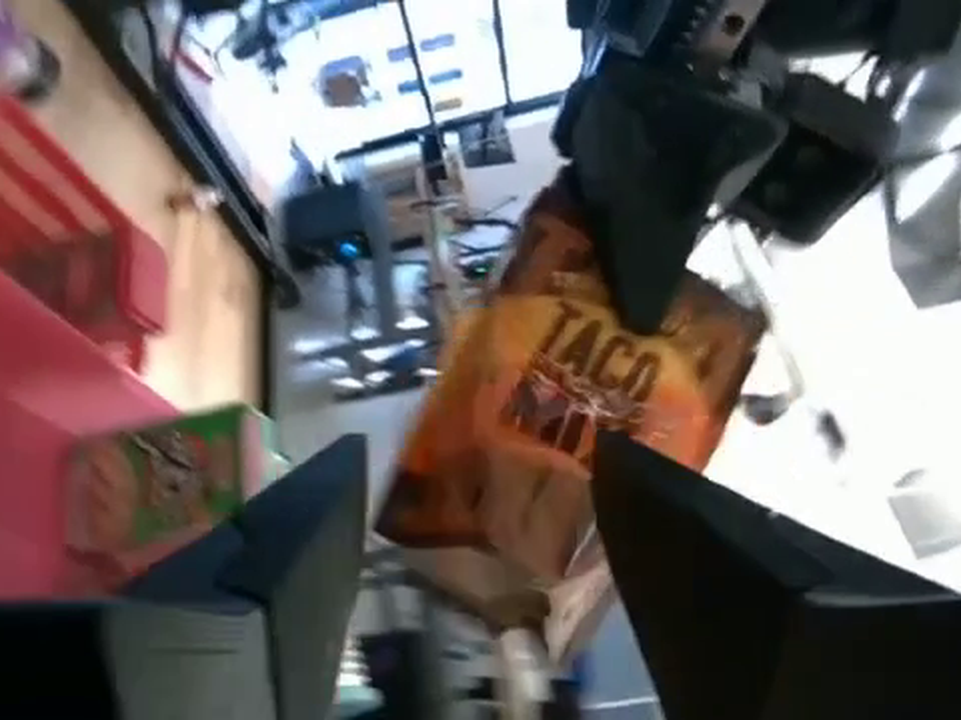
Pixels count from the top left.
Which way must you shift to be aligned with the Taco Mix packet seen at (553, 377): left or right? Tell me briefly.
Right, as far as I can tell.
